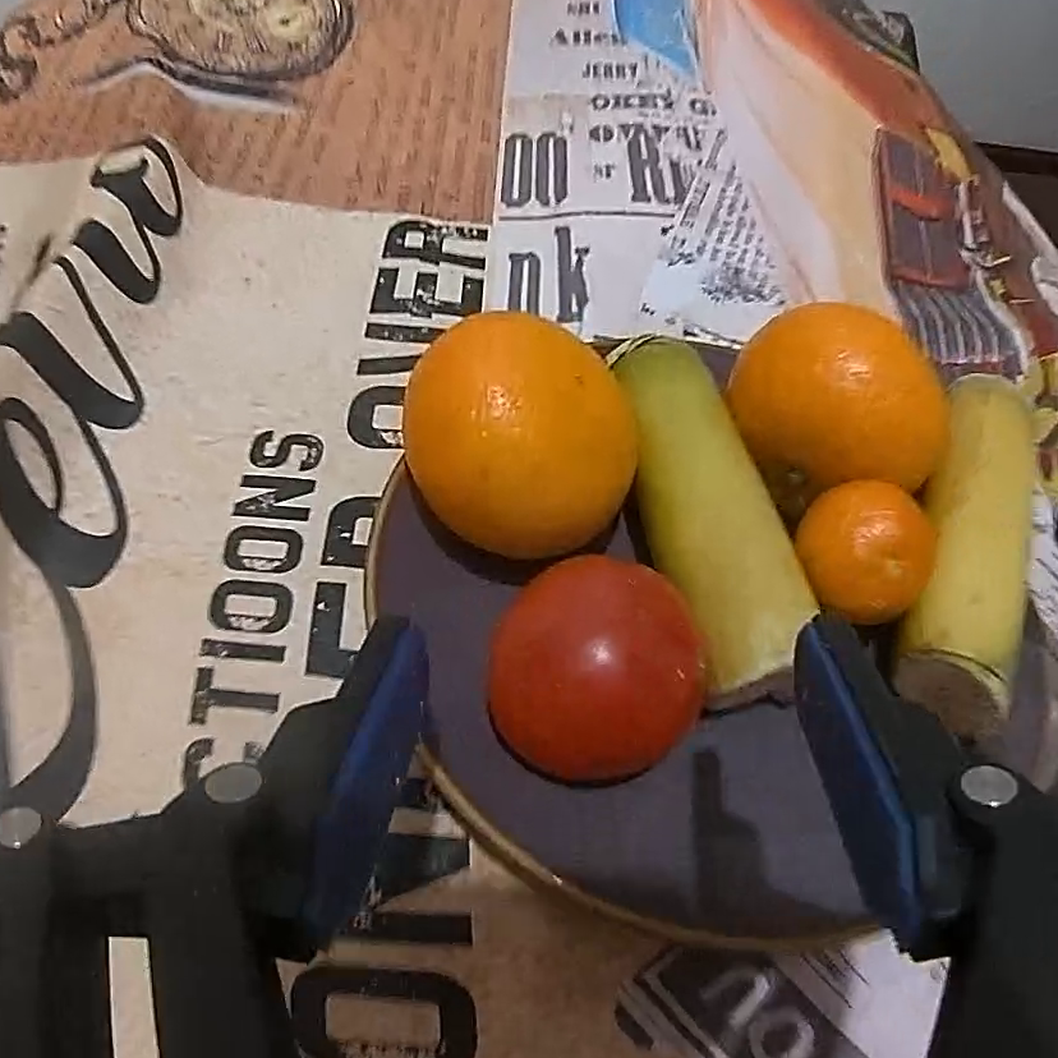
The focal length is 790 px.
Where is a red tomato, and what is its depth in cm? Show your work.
Position in the image: (596, 671)
Edge pixels: (488, 668), (703, 668)
Apparent span = 703 − 488 = 215 px
Physical span ≈ 4.4 cm
Depth = focal length × physical span / apparent span = 790 × 4.4 / 215 = 16.2 cm
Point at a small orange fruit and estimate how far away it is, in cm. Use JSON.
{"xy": [865, 538], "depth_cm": 18.8}
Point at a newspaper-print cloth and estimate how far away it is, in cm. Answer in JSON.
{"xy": [77, 372], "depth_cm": 20.5}
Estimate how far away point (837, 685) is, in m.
0.094
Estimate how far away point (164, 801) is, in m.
0.147
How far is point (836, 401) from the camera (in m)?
0.203
